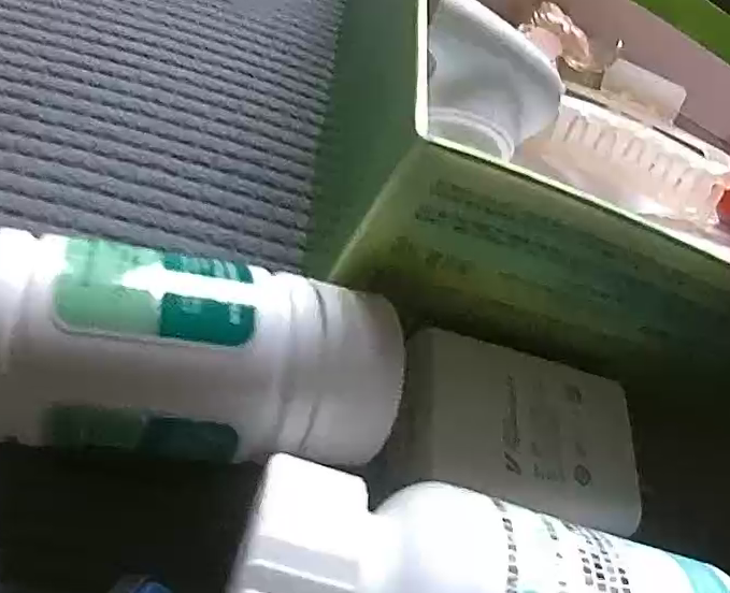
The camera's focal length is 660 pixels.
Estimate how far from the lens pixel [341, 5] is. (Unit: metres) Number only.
0.253

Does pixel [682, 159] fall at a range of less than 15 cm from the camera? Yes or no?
no

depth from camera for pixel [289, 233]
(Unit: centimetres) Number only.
17.7

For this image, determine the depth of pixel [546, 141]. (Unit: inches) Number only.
9.2

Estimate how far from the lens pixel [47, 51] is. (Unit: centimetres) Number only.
17.9

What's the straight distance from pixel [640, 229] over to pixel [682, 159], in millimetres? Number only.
117

